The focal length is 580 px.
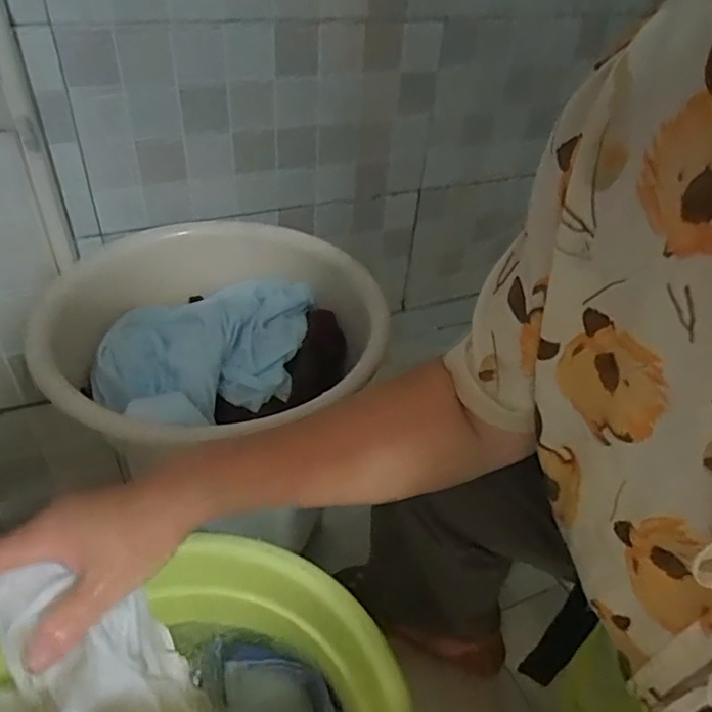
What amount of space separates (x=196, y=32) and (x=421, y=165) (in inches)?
18.82

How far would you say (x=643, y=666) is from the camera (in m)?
0.306

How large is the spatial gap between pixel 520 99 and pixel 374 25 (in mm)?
383

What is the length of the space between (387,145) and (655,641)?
3.092ft

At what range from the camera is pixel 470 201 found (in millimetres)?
1236

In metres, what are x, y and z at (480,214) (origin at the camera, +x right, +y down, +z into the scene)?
(0.268, -0.305, 1.264)

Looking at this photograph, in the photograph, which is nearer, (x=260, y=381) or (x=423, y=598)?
(x=260, y=381)

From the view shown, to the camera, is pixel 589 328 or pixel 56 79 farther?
pixel 56 79

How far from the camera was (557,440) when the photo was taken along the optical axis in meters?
0.346

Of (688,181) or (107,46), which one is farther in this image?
(107,46)

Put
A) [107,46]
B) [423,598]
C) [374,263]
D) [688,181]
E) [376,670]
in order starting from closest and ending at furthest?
[688,181] < [376,670] < [423,598] < [107,46] < [374,263]

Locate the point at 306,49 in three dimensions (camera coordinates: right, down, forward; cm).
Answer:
(-7.5, -46.0, 88.5)

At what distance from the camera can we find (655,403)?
27.8 centimetres

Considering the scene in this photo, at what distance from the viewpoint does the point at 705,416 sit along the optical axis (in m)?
0.256

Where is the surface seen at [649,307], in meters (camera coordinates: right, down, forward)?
(0.133, -0.022, 0.266)

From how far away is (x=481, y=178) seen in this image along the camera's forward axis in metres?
1.217

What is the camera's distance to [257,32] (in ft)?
2.846

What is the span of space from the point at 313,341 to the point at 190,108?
0.522m

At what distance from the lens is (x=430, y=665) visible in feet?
2.443

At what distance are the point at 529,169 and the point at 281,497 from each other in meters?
1.051

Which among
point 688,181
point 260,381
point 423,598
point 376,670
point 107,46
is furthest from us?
point 107,46

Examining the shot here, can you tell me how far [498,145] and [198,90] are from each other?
0.616 m

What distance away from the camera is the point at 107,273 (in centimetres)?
59.0
